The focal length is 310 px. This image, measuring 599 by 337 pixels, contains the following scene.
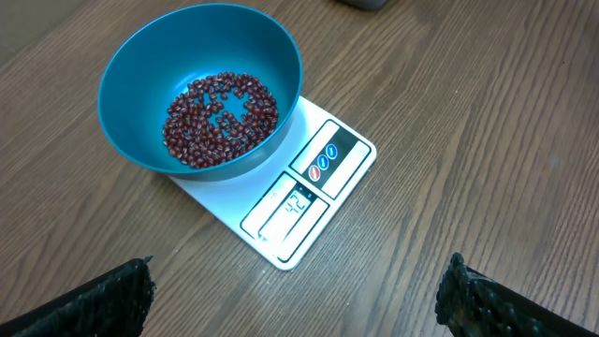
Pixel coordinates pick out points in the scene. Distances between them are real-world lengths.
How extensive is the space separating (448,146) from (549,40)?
203mm

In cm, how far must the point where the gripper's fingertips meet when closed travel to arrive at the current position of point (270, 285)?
19.5

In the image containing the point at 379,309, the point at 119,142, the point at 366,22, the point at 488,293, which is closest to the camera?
the point at 488,293

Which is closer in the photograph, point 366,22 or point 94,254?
point 94,254

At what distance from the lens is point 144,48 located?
27.6 cm

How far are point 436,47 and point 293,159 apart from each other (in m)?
0.236

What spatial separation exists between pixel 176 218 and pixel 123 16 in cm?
32.0

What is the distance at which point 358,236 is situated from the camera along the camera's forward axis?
0.945 ft

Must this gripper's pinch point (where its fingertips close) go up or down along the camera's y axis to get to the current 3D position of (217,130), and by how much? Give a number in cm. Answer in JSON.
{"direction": "up", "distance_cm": 7.1}

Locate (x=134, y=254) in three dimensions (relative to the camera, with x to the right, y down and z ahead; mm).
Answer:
(-162, 82, 294)

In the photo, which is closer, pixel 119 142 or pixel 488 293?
pixel 488 293

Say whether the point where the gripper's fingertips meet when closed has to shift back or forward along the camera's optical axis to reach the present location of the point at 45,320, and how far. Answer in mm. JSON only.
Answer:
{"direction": "back", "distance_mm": 36}

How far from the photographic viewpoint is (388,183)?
1.007ft

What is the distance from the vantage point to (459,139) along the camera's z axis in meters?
0.321

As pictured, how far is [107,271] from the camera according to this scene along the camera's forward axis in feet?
0.947

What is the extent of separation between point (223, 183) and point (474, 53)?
0.332 metres

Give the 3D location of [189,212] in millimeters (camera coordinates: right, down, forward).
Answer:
(-112, 44, 306)

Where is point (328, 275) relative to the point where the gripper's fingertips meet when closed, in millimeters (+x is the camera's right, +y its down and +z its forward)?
(26, 63, 181)

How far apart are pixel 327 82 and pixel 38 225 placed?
346 mm

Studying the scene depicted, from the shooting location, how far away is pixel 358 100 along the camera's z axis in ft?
1.142

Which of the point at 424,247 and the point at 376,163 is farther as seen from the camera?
the point at 376,163

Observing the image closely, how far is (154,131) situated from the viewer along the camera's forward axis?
0.952ft

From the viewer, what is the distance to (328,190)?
29.1 centimetres

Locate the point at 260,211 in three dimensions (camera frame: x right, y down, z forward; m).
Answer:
(-0.037, 0.039, 0.282)

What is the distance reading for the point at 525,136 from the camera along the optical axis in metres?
0.318

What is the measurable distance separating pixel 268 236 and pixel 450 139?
0.216 metres

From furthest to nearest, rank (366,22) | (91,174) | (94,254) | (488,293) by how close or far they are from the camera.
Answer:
(366,22)
(91,174)
(94,254)
(488,293)
